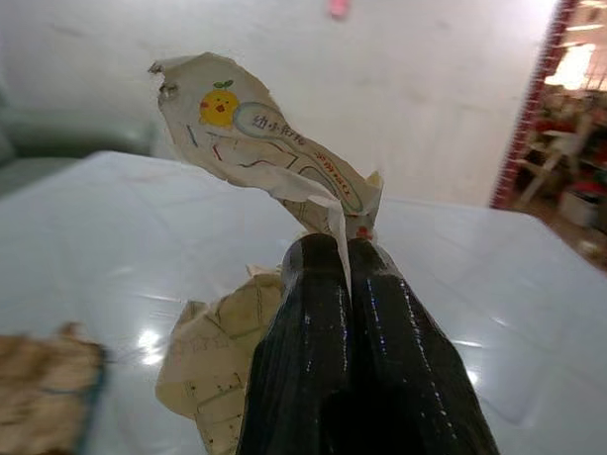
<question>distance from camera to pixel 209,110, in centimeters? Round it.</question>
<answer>It's roughly 11 cm from the lens.</answer>
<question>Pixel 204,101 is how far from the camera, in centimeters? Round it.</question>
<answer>Somewhere near 11 cm.</answer>
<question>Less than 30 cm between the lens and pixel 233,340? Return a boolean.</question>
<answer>True</answer>
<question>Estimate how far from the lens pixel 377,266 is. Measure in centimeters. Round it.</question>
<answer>Maybe 8 cm.</answer>
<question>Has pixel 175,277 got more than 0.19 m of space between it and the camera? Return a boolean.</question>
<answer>True</answer>
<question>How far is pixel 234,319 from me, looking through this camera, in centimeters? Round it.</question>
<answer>Around 12 cm.</answer>
